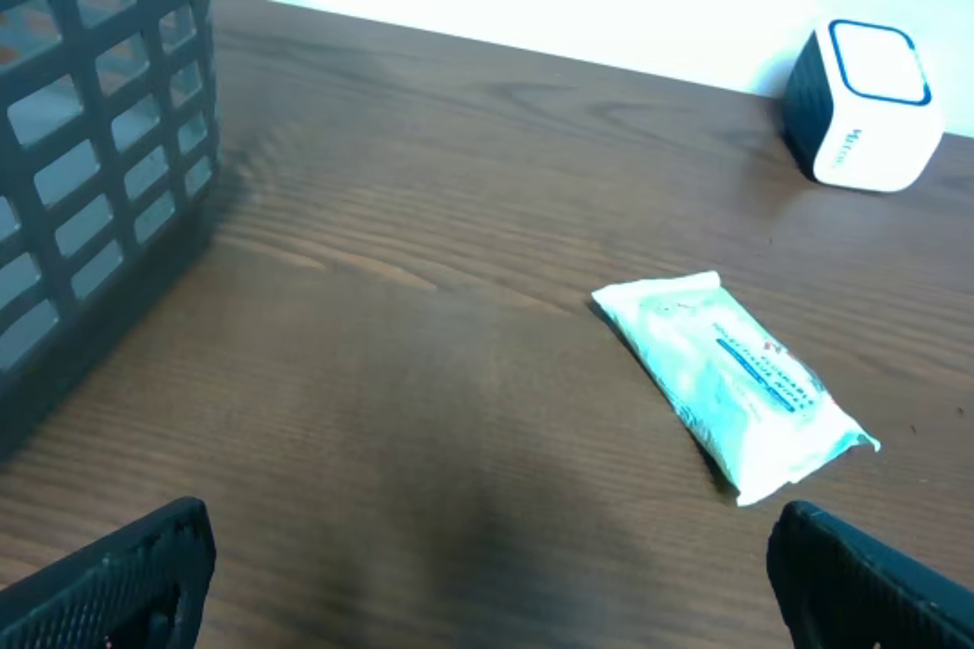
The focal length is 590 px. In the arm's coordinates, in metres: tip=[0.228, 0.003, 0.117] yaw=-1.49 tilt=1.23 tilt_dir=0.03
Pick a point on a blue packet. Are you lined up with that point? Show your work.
Blue packet: at (762, 415)
Going straight down, the gripper lands: below the picture
Gap right in the picture ≈ 0.133 m
Gap up in the picture ≈ 0.104 m
Picture right, in the arm's axes = (cos(yaw), sin(yaw)) = (cos(-1.49), sin(-1.49)) = (0.081, -0.997)
Picture up, in the arm's axes = (-sin(yaw), cos(yaw)) = (0.997, 0.081)
Move = gap right × picture right + gap up × picture up = 0.133 × (0.081, -0.997) + 0.104 × (0.997, 0.081) = (0.114, -0.124) m
Goal = tip + move = (0.228, 0.003) + (0.114, -0.124) = (0.342, -0.121) m
Length of the move = √(0.114² + (-0.124)²) = 0.168 m
Lined up (within 0.02 m)? 0.168 ≥ 0.02, so no
